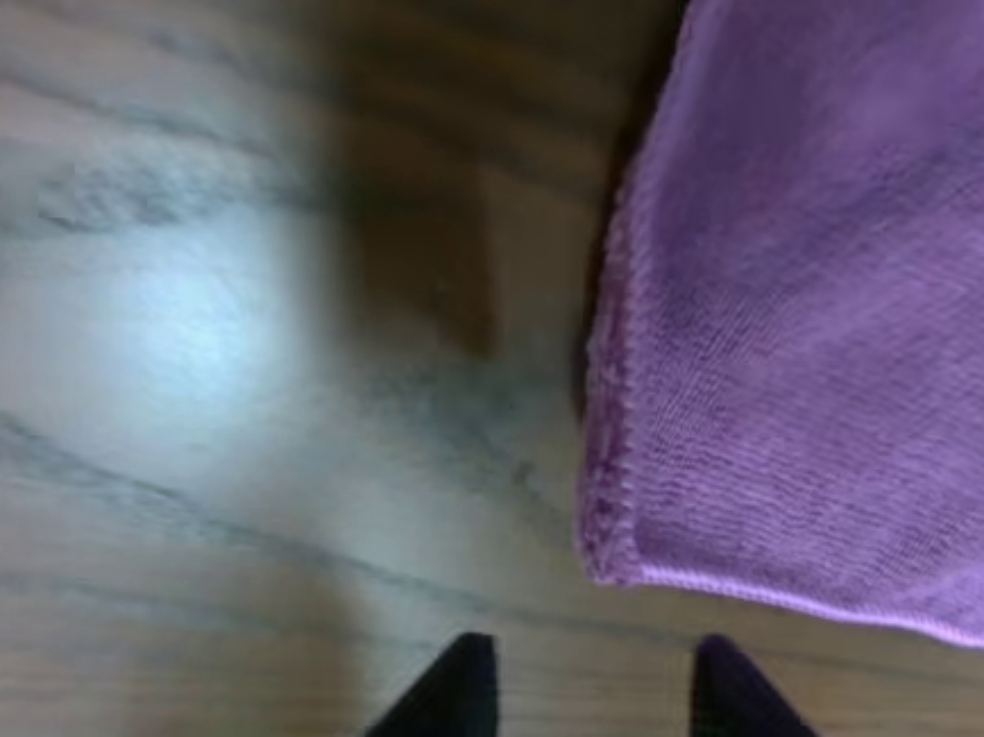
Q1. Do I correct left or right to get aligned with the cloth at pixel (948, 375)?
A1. Right.

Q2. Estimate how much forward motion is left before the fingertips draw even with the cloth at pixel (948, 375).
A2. 5.7 cm.

